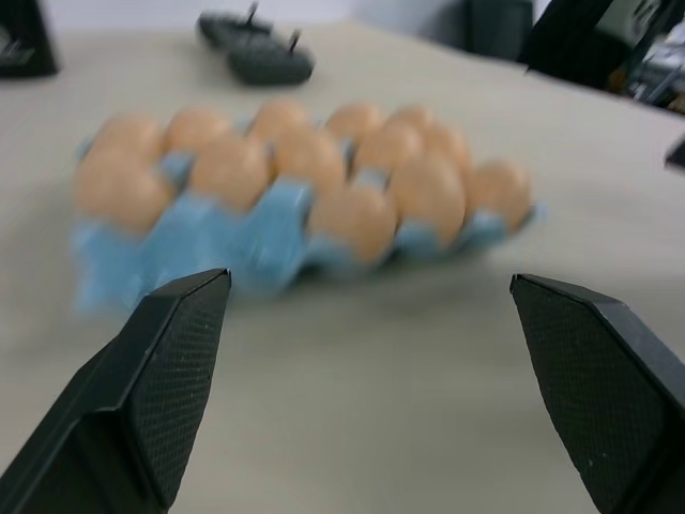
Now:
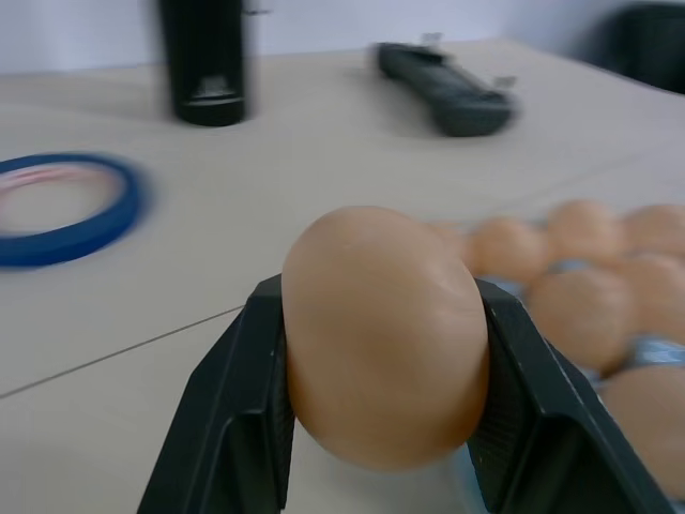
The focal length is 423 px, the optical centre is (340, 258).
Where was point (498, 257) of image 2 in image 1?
[187, 140]
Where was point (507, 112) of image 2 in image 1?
[299, 64]
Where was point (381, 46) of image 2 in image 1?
[199, 16]
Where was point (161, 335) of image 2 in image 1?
out of view
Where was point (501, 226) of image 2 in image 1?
[193, 117]
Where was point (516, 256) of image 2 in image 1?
[201, 137]
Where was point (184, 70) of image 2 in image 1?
out of view
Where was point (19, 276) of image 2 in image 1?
out of view
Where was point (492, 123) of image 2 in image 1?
[286, 74]
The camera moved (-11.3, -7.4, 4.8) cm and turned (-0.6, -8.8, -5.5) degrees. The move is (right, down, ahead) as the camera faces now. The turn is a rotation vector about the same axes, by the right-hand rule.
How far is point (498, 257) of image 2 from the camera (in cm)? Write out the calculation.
In image 1: (187, 140)
Lens distortion: small
With the camera's turn undone = (187, 140) rotated by (0.6, 8.8, 5.5) degrees = (268, 129)
Disparity in x = 268 − 498 = -230 px
Pixels from centre = 268 − 340 = -72 px
Depth = (focal length × move right − pixels from centre × move ahead) / disparity = (423 × (-11.3) − (-72) × 4.8) / (-230) = (-4779.9 − (-345.6)) / (-230) = -4434.3 / (-230) = 19.3 cm
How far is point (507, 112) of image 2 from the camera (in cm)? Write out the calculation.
In image 1: (299, 64)
Lens distortion: small
With the camera's turn undone = (299, 64) rotated by (0.6, 8.8, 5.5) degrees = (383, 59)
Disparity in x = 383 − 507 = -124 px
Pixels from centre = 383 − 340 = 43 px
Depth = (focal length × move right − pixels from centre × move ahead) / disparity = (423 × (-11.3) − 43 × 4.8) / (-124) = (-4779.9 − 206.4) / (-124) = -4986.3 / (-124) = 40.2 cm
